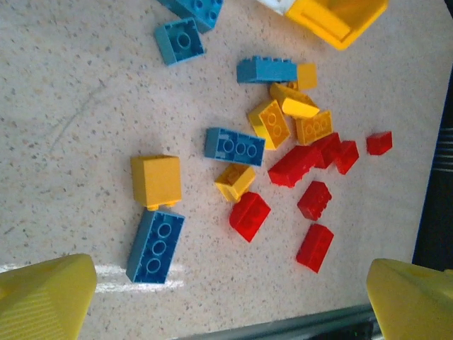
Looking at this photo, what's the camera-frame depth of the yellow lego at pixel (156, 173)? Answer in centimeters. 22.4
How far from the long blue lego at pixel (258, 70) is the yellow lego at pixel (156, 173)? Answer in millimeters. 147
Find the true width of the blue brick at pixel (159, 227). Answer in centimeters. 3.6
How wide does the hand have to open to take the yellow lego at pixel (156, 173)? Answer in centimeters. 4.0
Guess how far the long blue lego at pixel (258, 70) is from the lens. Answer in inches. 11.0
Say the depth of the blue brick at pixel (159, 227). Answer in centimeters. 24.1
